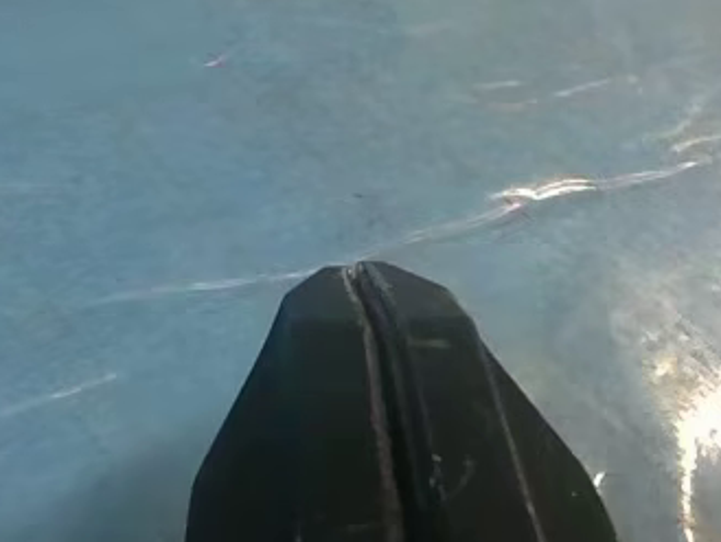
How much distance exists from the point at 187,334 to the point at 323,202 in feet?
0.173

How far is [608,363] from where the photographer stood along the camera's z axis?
177 mm

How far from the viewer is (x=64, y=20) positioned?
0.188m

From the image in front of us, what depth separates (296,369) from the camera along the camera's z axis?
0.073 meters

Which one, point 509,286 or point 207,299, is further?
point 509,286

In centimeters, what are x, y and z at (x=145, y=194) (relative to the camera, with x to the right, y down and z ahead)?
(-4.0, -1.4, 15.6)

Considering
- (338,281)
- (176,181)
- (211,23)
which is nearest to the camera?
(338,281)

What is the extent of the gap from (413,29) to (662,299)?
11.3 centimetres

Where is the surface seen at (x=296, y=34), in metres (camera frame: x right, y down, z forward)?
(-0.017, -0.065, 0.231)

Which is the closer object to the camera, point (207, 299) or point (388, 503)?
point (388, 503)

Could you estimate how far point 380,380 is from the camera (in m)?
0.074

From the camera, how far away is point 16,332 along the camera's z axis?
122 mm

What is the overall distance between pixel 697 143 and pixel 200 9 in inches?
6.49

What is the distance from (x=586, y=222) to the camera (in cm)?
21.7

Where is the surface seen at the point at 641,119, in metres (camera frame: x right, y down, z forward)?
(0.089, -0.049, 0.282)

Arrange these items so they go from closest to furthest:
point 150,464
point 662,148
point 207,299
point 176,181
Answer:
point 150,464
point 207,299
point 176,181
point 662,148

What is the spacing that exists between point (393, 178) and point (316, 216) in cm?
3.1

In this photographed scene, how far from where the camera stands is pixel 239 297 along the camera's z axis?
5.75 inches

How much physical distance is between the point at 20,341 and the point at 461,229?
0.103 meters

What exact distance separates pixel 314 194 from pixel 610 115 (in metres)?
0.135

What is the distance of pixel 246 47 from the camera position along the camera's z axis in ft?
0.701

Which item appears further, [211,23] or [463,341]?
[211,23]

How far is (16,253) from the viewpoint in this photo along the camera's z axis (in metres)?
0.132
